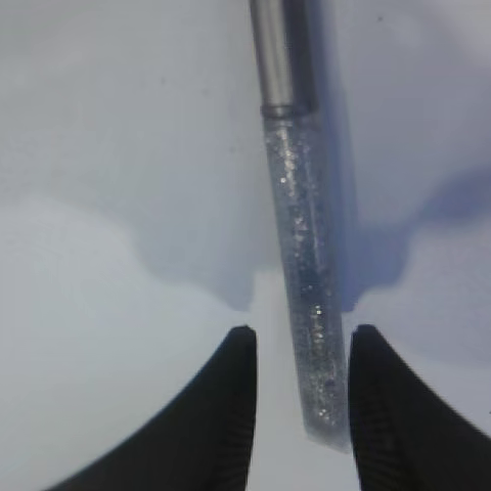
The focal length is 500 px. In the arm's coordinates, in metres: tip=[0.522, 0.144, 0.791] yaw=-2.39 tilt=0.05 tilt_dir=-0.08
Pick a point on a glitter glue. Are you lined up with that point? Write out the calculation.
Glitter glue: at (308, 308)
Where the gripper would land: (303, 330)
Error right in the image ≈ 0.001 m
Error up in the image ≈ 0.007 m
Image right, in the arm's axes = (cos(yaw), sin(yaw)) = (cos(-2.39), sin(-2.39)) = (-0.731, -0.683)
Image up, in the arm's axes = (-sin(yaw), cos(yaw)) = (0.683, -0.731)
Move = error right × image right + error up × image up = 0.001 × (-0.731, -0.683) + 0.007 × (0.683, -0.731) = (0.004, -0.006) m
Target = tip + move = (0.522, 0.144) + (0.004, -0.006) = (0.526, 0.138) m
Length of the move = √(0.004² + (-0.006)²) = 0.007 m
Lined up (within 0.02 m)? 0.007 < 0.02, so yes
